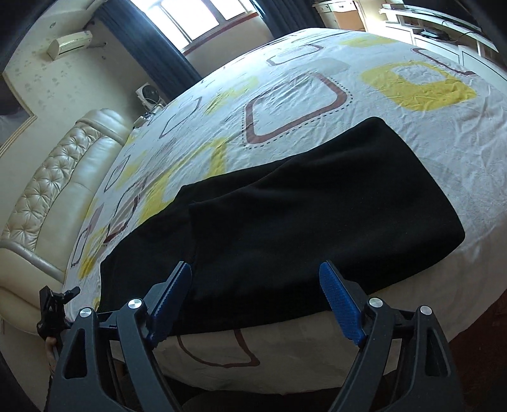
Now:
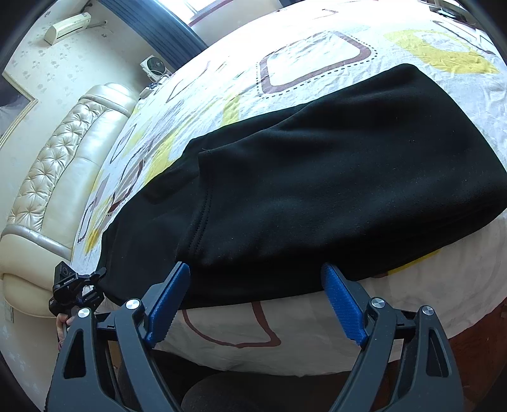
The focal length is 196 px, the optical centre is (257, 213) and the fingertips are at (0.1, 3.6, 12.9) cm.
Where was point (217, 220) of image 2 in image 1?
[205, 265]
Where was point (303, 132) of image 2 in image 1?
[276, 190]
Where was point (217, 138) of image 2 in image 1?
[205, 187]
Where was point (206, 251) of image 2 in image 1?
[196, 290]
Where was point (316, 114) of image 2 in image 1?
[287, 175]
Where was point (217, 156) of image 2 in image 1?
[204, 209]
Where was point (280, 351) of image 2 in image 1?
[262, 371]
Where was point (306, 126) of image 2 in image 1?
[279, 184]
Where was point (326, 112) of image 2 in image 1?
[296, 172]
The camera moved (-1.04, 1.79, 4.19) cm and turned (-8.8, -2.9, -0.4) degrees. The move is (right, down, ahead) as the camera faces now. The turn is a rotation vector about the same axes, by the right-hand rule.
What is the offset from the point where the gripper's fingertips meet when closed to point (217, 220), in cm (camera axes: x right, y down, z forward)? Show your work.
In image 1: (205, 265)
Lens distortion: too large to triangulate
Depth ≈ 16.8 cm
Right of the camera = (x - centre x) × depth / focal length = (217 - 257) × 16.8 / 196 = -3.4 cm
Down from the camera = (y - centre y) × depth / focal length = (220 - 213) × 16.8 / 196 = 0.6 cm
Offset = (right, down, depth) - fingertips = (-3.4, 0.6, 16.8) - (0.1, 3.6, 12.9) = (-3.5, -3.0, 3.9) cm
Between the fingers? no
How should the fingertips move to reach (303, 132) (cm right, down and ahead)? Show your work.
In image 1: (276, 190)
Lens distortion: too large to triangulate
Depth ≈ 15.5 cm
Right of the camera ≈ 4.0 cm
Down from the camera ≈ -7.0 cm
Offset = (right, down, depth) - fingertips = (4.0, -7.0, 15.5) - (0.1, 3.6, 12.9) = (3.9, -10.6, 2.6) cm
Between the fingers? no
